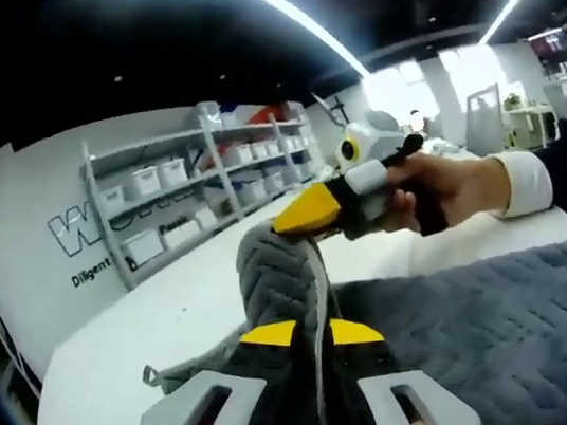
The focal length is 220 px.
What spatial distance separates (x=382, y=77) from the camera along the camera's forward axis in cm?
471.1

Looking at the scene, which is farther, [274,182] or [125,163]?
[274,182]

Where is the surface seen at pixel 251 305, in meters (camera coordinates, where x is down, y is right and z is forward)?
(0.059, -0.022, 0.135)

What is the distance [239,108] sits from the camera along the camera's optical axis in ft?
13.904

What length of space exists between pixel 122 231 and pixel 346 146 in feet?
8.728

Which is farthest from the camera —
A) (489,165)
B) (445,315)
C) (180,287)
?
(180,287)

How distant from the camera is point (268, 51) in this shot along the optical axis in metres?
2.748

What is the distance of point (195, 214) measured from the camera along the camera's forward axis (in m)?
2.551

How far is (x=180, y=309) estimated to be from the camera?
36.7 cm

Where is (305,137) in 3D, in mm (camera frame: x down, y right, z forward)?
(-1626, 446, 4702)

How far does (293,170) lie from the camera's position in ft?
12.801

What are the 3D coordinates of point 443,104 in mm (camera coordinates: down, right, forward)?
(-2733, 3796, 3975)

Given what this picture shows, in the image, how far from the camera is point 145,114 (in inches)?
100.93

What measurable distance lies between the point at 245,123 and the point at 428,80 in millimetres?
4530

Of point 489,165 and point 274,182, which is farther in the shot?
point 274,182

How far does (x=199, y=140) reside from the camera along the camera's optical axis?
2.765 metres

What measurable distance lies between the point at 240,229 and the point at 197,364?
0.798 metres

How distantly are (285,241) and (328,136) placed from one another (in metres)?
6.052

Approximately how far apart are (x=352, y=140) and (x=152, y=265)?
2188mm

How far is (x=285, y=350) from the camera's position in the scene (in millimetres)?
79

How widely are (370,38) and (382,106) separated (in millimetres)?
2226

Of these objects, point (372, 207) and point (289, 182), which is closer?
point (372, 207)

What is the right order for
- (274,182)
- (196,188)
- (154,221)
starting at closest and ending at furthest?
(154,221)
(196,188)
(274,182)
